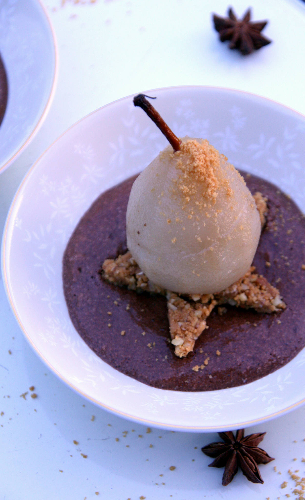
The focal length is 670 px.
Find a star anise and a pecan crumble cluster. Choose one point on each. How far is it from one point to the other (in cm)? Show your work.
Star anise: at (238, 455), depth ≈ 27.1 cm
Pecan crumble cluster: at (198, 304), depth ≈ 29.3 cm
Difference in the image plane ≈ 6.1 cm
Depth difference = 29.3 − 27.1 = 2.2 cm
Total distance = √(difference in the image plane² + depth difference²) = √(6.1² + 2.2²) = 6.5 cm
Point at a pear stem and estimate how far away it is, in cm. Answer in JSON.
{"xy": [157, 120], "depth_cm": 24.1}
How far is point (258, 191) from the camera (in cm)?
32.9
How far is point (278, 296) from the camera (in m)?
0.296
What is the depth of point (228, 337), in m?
0.291
